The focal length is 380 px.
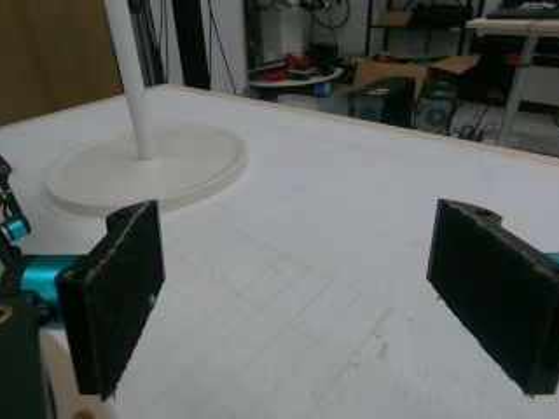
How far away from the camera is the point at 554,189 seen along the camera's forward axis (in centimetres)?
33.1

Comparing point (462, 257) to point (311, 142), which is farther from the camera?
point (311, 142)

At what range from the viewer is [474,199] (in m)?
0.32

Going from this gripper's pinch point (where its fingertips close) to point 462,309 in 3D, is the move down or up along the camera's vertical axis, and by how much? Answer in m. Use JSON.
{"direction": "down", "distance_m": 0.018}

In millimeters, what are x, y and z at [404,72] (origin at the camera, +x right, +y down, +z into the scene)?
(785, -868, 2442)

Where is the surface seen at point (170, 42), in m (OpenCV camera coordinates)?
(-0.429, -0.656, 1.461)

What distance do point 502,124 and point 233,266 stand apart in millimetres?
1914

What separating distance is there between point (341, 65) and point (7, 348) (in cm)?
332.0

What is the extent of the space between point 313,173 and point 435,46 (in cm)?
319.6

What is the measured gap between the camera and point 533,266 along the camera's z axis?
0.235 ft

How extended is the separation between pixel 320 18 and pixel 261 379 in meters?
3.53

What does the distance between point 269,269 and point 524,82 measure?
1872 mm

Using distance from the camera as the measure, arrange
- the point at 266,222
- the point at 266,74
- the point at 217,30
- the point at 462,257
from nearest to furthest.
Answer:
the point at 462,257 < the point at 266,222 < the point at 217,30 < the point at 266,74

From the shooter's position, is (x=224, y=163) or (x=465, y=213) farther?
(x=224, y=163)

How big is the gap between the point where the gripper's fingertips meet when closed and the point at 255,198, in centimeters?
22.7

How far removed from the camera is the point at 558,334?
2.71 inches

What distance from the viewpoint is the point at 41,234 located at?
29.8cm

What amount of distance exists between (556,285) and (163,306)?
0.669ft

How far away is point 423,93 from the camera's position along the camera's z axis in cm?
172.5

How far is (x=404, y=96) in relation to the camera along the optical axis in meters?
1.81

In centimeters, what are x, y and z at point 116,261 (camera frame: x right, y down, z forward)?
(-3.3, 1.0, 7.4)

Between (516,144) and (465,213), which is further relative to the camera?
(516,144)

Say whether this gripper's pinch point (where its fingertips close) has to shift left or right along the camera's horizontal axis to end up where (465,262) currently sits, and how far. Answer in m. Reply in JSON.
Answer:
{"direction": "right", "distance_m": 0.042}

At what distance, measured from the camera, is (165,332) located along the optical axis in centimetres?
21.0

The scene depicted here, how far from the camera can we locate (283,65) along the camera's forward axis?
288.5cm

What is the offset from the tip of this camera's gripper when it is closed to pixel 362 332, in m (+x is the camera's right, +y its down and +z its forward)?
(0.042, 0.060, 0.095)

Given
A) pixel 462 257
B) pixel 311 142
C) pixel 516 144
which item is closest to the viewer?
pixel 462 257
